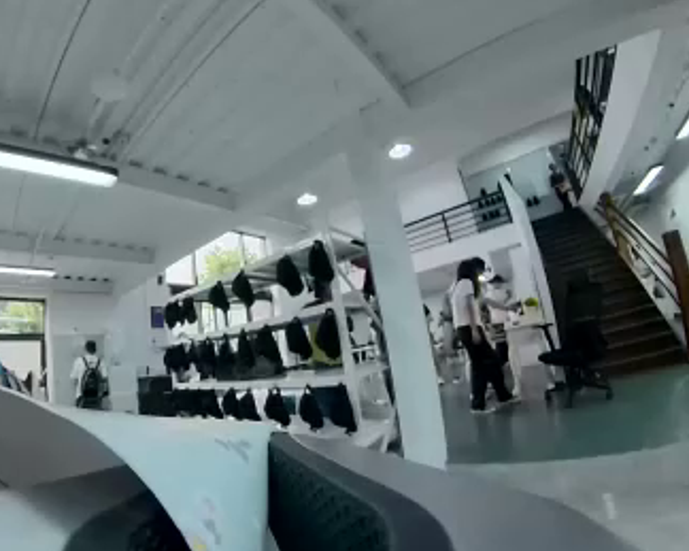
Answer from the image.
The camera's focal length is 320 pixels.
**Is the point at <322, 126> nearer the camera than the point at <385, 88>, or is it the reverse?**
the point at <385, 88>

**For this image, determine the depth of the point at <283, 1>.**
around 1.19 metres

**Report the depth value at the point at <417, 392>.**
around 2.01 metres

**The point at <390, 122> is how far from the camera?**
around 2.27 metres

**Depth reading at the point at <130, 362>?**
around 4.55 metres

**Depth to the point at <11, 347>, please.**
around 3.27 metres

